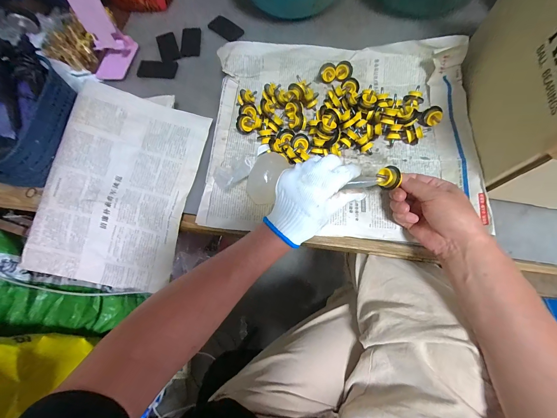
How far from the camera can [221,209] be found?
1.334 feet

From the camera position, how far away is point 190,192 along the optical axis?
0.417 metres

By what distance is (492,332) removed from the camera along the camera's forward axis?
0.256m

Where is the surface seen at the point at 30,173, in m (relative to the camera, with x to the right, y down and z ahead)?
(-0.443, -0.063, 0.433)

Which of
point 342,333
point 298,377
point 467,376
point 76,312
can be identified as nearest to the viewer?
point 467,376

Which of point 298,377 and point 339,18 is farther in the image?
point 339,18

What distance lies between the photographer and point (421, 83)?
45.5 centimetres

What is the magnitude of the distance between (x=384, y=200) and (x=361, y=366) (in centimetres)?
25.1

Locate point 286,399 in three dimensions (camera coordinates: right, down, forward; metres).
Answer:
(0.012, 0.279, 0.354)

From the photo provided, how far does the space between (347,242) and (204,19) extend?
0.626 metres

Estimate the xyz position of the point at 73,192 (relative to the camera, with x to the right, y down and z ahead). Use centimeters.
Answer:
(-33.8, -2.7, 39.8)

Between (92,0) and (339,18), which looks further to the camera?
(339,18)

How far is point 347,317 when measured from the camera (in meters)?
0.422

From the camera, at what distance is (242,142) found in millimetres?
447

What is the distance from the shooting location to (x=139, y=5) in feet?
1.855

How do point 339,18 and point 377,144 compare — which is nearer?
point 377,144

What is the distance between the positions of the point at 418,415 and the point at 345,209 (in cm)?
26.7

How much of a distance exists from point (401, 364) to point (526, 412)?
0.367 ft

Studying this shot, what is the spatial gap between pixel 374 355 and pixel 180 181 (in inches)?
15.84

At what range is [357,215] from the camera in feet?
1.282

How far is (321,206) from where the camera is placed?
0.323m

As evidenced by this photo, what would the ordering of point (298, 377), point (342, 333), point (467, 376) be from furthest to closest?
point (342, 333), point (298, 377), point (467, 376)

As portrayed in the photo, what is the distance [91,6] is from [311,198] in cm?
53.9
